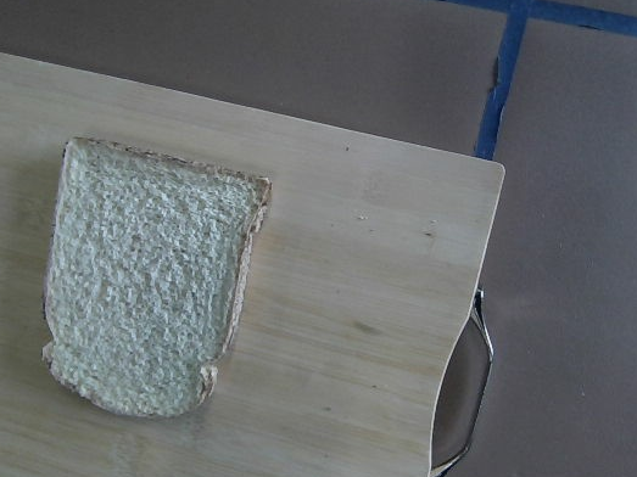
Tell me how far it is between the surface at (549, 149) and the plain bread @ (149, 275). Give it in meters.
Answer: 0.223 meters
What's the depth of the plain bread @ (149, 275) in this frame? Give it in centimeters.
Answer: 30.2 centimeters
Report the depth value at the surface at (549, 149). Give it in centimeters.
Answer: 29.7 centimeters
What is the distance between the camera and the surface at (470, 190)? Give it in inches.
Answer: 11.5 inches
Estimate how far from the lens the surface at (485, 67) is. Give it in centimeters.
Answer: 30.3 centimeters
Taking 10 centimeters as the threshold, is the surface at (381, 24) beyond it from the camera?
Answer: yes
